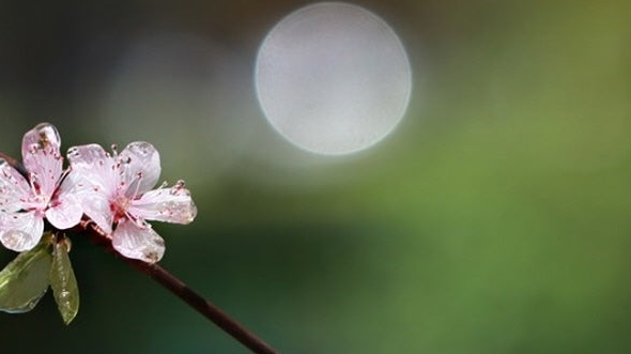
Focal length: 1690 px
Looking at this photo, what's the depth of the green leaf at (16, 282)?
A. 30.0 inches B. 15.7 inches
B
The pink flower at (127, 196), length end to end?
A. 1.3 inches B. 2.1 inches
A
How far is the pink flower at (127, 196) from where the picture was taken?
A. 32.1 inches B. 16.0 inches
B
